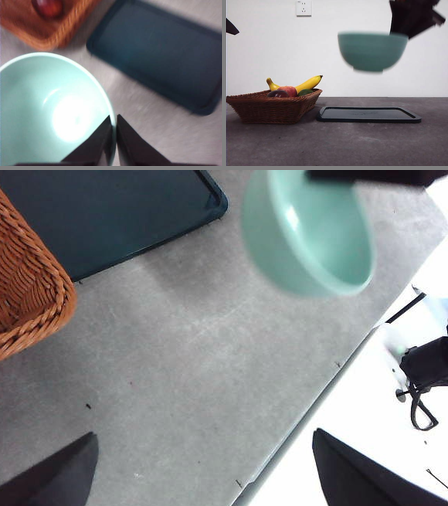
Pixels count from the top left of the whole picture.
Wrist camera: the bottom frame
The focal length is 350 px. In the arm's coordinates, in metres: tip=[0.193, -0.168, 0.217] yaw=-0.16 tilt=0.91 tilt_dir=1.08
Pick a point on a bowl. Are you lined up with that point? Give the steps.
Bowl: pixel (309, 232)
Spot straight below the gripper: (113, 498)
Gap right in the image ≈ 0.131 m
Gap up in the image ≈ 0.222 m
Image right, in the arm's axes = (cos(yaw), sin(yaw)) = (cos(-0.16), sin(-0.16)) = (0.987, -0.159)
Image up, in the arm's axes = (-sin(yaw), cos(yaw)) = (0.159, 0.987)
Move = gap right · image right + gap up · image up = 0.131 · (0.987, -0.159) + 0.222 · (0.159, 0.987) = (0.165, 0.198) m
Target = tip + move = (0.193, -0.168) + (0.165, 0.198) = (0.358, 0.030) m
Distance to move = √(0.165² + 0.198²) = 0.258 m
Lined up (within 0.02 m)? 0.258 ≥ 0.02, so no
